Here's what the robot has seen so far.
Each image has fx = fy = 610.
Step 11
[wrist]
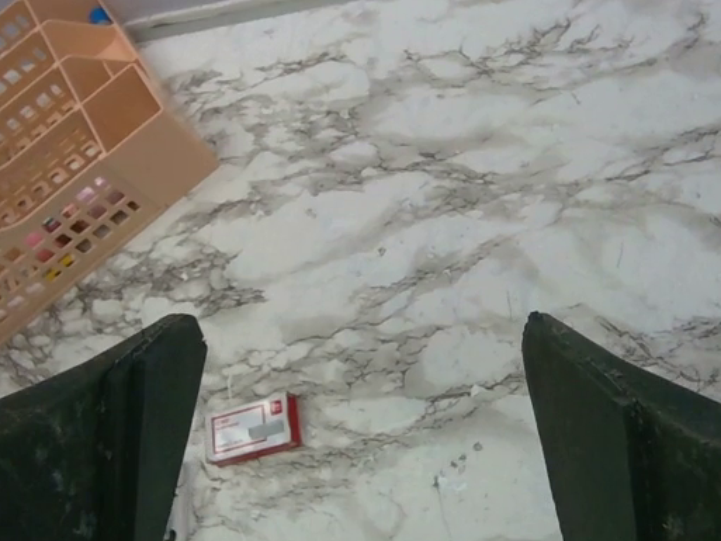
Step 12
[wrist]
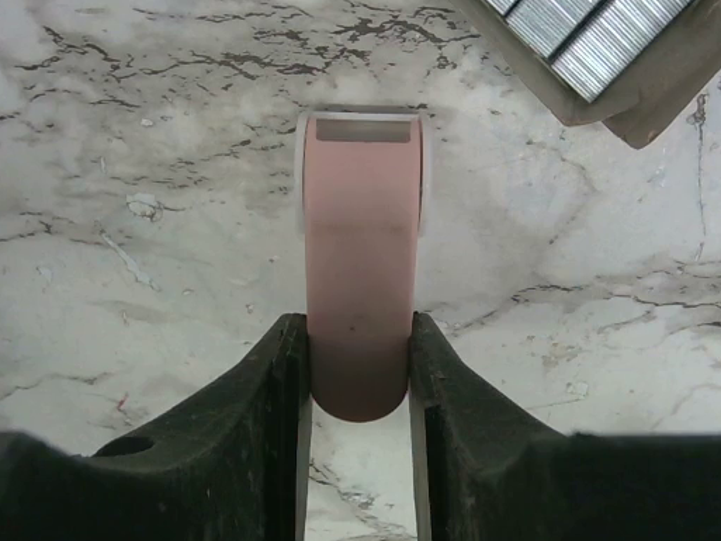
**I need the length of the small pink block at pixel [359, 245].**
6.8 centimeters

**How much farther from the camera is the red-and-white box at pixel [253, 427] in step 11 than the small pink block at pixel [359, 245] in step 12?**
32.3 centimeters

